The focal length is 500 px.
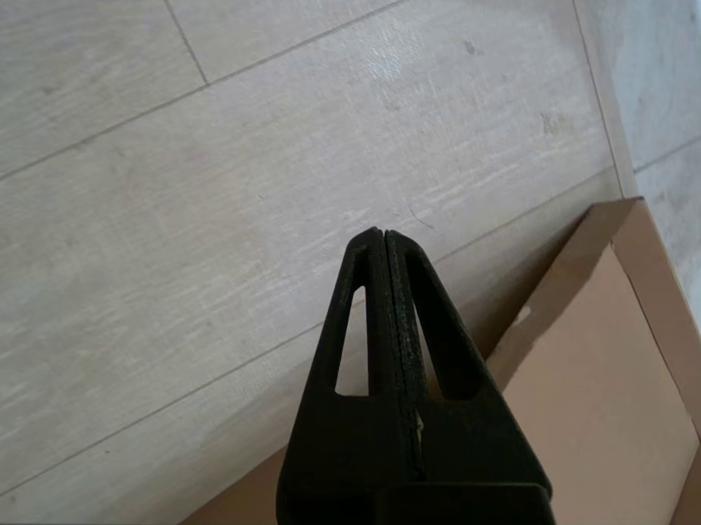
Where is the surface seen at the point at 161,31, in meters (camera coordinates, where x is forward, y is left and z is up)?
(0.345, 0.132, 0.161)

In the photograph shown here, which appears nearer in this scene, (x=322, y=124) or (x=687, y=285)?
(x=322, y=124)

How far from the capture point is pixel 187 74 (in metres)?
0.354

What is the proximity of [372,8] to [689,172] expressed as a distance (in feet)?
1.112

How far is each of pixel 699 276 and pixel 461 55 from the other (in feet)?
1.116

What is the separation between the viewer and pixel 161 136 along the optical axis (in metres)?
0.356

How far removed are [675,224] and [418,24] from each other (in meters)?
0.316

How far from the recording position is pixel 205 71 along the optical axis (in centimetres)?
35.6

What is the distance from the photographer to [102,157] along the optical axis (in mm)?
348

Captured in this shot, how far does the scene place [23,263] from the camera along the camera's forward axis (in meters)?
0.347

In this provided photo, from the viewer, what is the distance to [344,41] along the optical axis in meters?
0.379

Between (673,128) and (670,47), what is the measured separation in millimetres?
71

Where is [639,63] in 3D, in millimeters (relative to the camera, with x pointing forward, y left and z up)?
(442, -252, 174)

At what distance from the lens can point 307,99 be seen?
0.378 metres

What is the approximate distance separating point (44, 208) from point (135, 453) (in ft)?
0.664

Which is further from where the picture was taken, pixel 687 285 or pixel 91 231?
pixel 687 285

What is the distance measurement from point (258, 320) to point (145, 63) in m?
0.205

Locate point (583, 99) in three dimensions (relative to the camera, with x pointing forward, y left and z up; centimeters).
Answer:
(43.6, -20.1, 14.1)

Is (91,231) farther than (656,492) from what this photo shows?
No

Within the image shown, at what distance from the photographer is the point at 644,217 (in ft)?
1.383

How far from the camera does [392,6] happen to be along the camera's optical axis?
0.385m
